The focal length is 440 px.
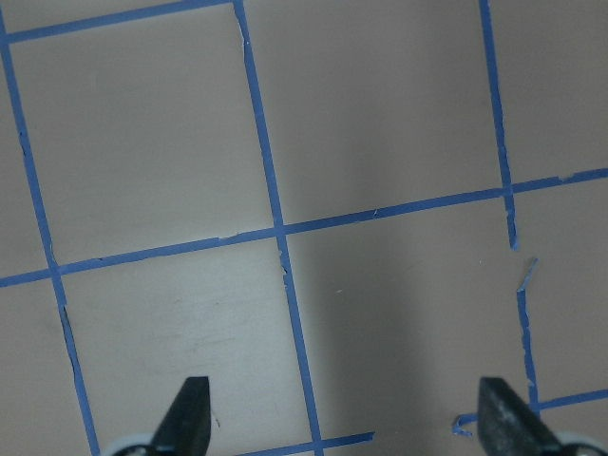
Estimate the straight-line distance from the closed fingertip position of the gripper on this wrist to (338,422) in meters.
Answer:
0.360

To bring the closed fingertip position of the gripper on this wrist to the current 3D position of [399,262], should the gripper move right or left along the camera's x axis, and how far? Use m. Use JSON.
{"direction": "right", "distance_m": 0.086}

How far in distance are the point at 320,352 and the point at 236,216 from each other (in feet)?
0.568

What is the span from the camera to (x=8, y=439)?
48.1 centimetres

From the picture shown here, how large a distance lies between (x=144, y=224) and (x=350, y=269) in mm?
221

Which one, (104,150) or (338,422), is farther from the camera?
(338,422)

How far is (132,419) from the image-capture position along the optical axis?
48.1 centimetres

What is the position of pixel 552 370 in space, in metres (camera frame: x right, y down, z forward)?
(0.269, 0.153, 0.480)

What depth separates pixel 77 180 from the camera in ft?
1.498

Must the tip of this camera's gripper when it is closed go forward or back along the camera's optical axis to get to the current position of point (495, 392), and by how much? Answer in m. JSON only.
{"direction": "back", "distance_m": 0.028}

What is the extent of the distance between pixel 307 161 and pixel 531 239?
0.825 feet

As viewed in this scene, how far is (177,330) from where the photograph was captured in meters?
0.472

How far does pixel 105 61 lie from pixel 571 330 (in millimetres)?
565

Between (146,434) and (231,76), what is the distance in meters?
0.395

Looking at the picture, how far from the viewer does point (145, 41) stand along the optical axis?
44.3 centimetres

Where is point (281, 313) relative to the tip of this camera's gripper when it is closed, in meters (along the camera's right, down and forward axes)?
(-0.039, 0.033, 0.312)

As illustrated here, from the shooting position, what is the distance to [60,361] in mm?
474

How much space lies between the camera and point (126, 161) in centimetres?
45.5

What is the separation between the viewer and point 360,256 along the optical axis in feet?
1.532

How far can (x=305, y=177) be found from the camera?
0.458 metres

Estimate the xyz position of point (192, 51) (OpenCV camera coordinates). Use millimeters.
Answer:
(-115, -180, 444)

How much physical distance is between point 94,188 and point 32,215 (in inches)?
2.80

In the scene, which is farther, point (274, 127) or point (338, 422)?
point (338, 422)

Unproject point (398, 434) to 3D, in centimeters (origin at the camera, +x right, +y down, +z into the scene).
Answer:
(10.2, 22.6, 48.6)
